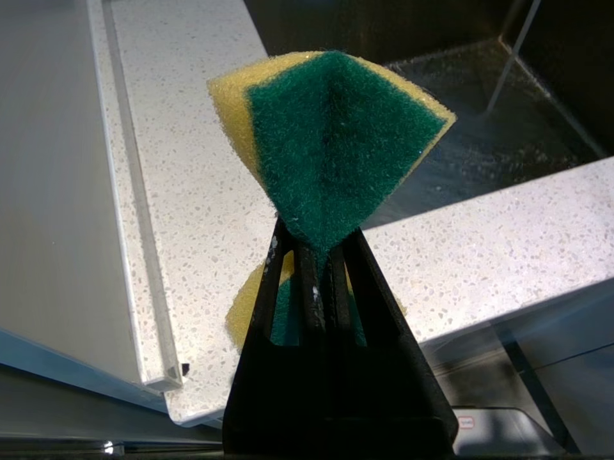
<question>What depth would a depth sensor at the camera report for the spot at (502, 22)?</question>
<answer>685 millimetres</answer>
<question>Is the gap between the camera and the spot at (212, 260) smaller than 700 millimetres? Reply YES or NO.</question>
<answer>YES</answer>
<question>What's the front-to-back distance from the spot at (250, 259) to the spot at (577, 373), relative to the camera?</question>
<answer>562 millimetres</answer>
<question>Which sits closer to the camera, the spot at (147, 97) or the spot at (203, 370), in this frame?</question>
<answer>The spot at (203, 370)</answer>
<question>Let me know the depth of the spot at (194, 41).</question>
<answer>460 millimetres</answer>
